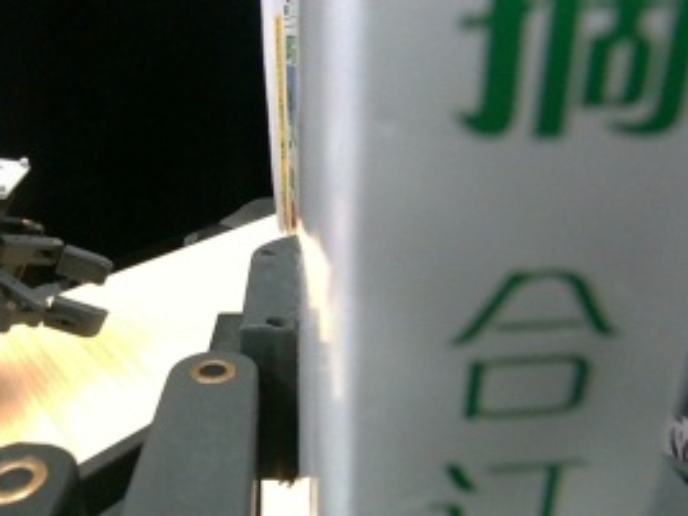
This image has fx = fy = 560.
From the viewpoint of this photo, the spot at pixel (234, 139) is 1.68m away.
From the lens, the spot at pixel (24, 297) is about 0.36m away.
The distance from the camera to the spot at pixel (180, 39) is 1.43m.
